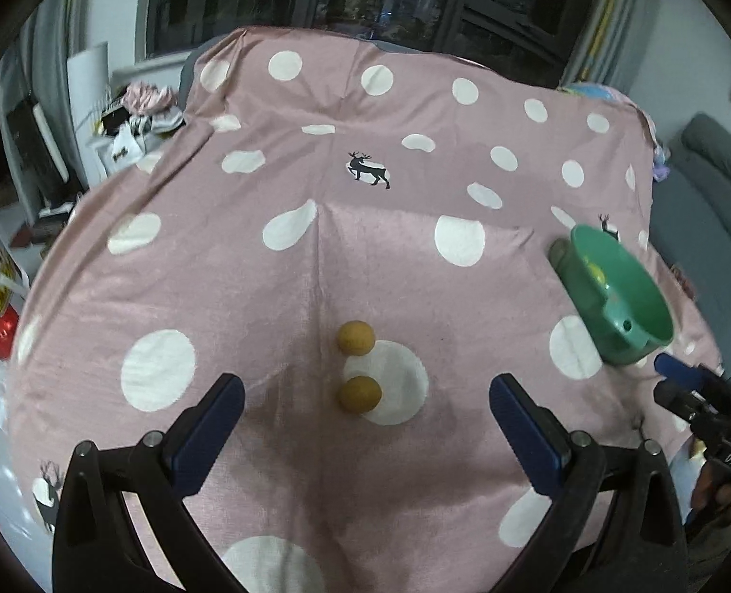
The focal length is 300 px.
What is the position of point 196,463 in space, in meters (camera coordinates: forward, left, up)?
(0.065, 0.049, -0.049)

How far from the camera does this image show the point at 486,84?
51.5cm

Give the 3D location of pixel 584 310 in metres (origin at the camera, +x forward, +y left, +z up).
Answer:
(0.257, -0.241, -0.016)

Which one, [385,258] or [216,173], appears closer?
[385,258]

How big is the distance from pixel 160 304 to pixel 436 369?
246 mm

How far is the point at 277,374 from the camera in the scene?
177 millimetres

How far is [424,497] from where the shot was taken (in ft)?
0.478

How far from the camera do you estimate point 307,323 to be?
203 mm

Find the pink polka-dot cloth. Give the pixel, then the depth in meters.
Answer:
(255, 291), 0.244 meters

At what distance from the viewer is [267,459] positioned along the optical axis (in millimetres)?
142

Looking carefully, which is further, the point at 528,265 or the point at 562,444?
the point at 528,265

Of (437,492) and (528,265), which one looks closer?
(437,492)

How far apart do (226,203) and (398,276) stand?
217 mm

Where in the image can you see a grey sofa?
(704,210)

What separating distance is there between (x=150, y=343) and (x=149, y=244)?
123 millimetres

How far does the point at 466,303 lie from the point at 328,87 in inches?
19.71

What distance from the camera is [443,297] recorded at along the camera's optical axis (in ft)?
0.929

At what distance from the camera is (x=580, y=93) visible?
0.515 meters

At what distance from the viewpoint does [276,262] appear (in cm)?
27.0
